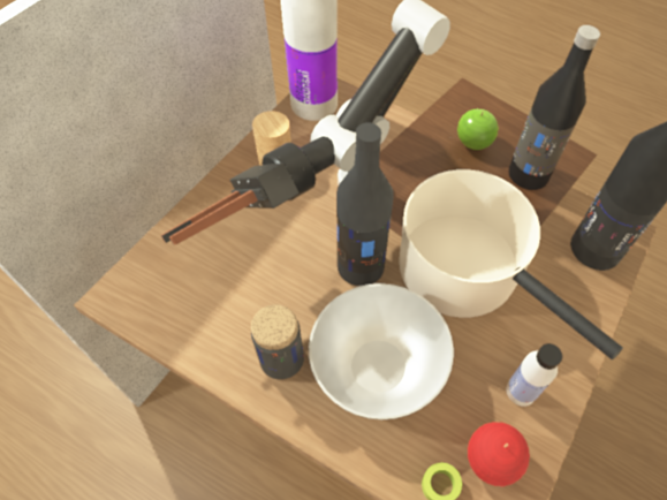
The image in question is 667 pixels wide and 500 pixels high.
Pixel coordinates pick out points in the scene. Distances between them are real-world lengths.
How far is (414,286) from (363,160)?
25.6 centimetres

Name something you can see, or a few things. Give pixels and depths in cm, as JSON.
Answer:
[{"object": "bottle", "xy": [636, 190], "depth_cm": 75.3}, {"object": "bowl", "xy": [380, 351], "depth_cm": 84.1}, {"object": "cylinder", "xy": [270, 131], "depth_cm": 95.9}, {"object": "pot", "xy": [478, 245], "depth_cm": 93.7}]

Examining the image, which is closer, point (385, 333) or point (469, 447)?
point (469, 447)

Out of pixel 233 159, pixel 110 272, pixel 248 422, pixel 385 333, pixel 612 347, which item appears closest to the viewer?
pixel 612 347

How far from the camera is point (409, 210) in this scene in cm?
87.3

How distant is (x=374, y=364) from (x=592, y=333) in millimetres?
303

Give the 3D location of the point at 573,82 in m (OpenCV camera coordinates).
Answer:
(0.351, -0.246, 0.820)

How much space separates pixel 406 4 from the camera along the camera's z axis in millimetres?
807

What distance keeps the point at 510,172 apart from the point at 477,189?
14.3cm

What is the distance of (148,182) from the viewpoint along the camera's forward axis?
3.630 ft

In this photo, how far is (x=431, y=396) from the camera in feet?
2.418

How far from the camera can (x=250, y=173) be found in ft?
2.572

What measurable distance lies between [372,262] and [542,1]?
2.058m

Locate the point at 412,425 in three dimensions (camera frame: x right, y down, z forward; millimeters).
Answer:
(110, 242, 786)

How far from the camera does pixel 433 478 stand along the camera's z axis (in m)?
0.748

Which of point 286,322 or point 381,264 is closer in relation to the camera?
point 286,322

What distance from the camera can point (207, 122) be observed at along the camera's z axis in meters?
1.175

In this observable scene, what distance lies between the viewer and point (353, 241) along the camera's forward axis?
80.2 centimetres
